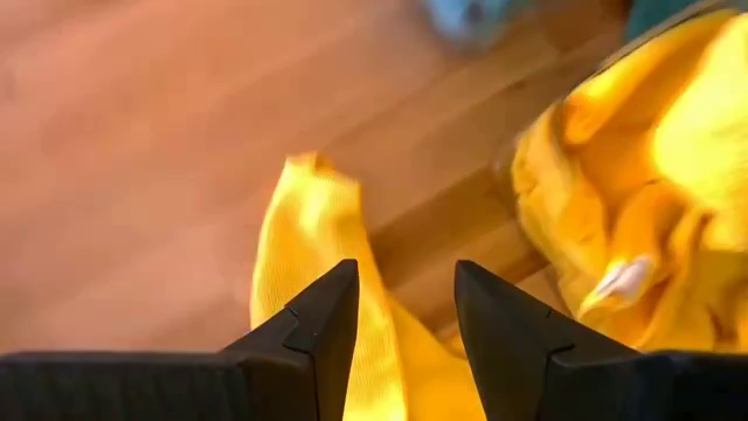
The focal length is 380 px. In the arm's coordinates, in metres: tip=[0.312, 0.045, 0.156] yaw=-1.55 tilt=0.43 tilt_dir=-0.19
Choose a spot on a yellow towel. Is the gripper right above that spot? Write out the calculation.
Yellow towel: at (629, 170)
Where the gripper would land: (371, 257)
Error right in the picture ≈ 0.119 m
Error up in the picture ≈ 0.045 m
Picture right, in the arm's axes = (cos(yaw), sin(yaw)) = (cos(-1.55), sin(-1.55)) = (0.021, -1.000)
Picture up, in the arm's axes = (-sin(yaw), cos(yaw)) = (1.000, 0.021)
Move = error right · picture right + error up · picture up = 0.119 · (0.021, -1.000) + 0.045 · (1.000, 0.021) = (0.047, -0.118) m
New position = tip + move = (0.312, 0.045) + (0.047, -0.118) = (0.359, -0.073) m
Length of the move = √(0.047² + (-0.118)²) = 0.127 m
Lined up (within 0.02 m)? 0.127 ≥ 0.02, so no
